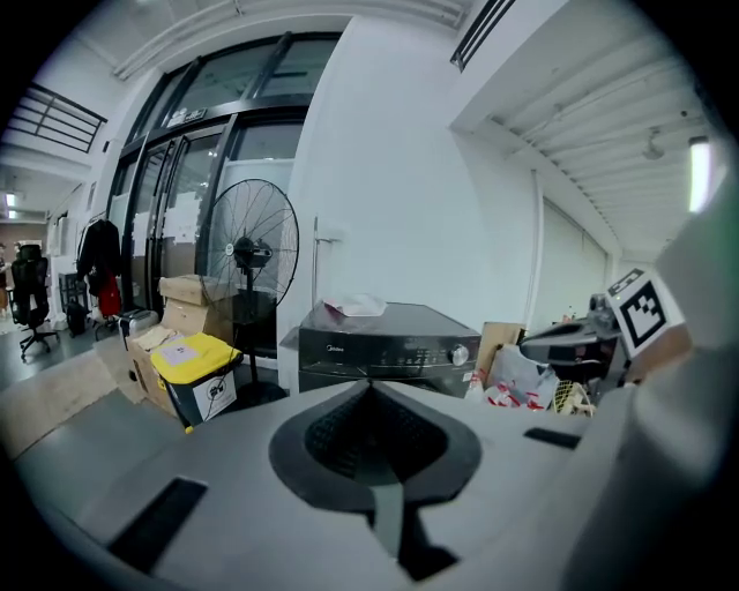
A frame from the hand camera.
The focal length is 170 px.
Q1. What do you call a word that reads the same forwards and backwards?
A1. A word that reads the same in both directions is called a palindrome.

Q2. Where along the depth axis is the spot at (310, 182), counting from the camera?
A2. 106.6 centimeters

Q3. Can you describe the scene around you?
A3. I'm in a bright indoor space with white walls, a grey floor and tall dark-framed glass doors. Against the wall there's a black appliance, with a large fan, cardboard boxes and a yellow-lidded bin to its left. Bags and other clutter sit to the right, and an office chair and hanging clothes are further back on the left.

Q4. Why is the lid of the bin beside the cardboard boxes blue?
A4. It isn't blue; the lid is yellow.

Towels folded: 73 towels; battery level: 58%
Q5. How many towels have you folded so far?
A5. I have folded 73 towels so far.

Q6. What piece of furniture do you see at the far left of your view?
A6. A black office chair.

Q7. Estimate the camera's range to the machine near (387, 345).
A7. 47.6 centimeters

